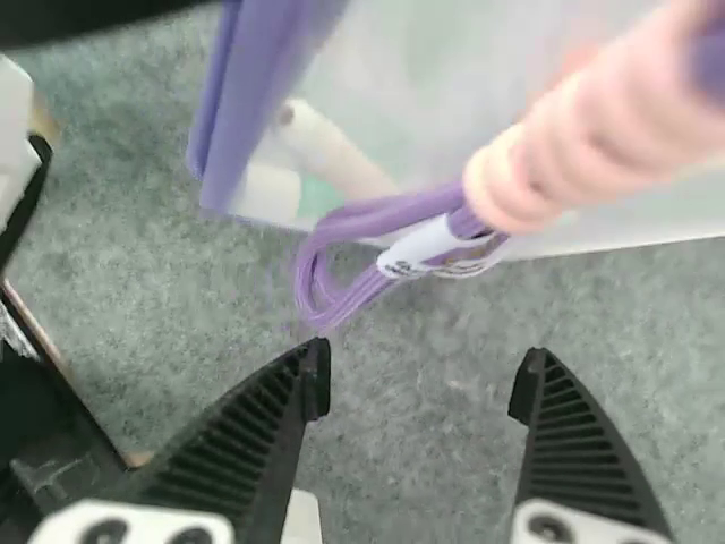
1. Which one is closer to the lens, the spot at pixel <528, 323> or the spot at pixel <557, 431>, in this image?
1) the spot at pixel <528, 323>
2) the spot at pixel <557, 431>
2
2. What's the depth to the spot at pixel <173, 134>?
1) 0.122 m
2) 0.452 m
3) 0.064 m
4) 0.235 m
4
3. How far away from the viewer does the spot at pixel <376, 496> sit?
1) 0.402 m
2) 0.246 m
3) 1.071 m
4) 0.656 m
2
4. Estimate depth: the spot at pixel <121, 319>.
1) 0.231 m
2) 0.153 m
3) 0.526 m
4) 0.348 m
1
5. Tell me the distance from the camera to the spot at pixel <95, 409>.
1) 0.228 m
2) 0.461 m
1
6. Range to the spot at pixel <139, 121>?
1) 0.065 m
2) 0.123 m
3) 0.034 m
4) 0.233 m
4
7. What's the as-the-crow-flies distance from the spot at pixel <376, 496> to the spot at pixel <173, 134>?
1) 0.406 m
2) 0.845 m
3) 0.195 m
3
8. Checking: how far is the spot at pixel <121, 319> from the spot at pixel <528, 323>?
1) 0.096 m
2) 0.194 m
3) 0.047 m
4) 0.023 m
2
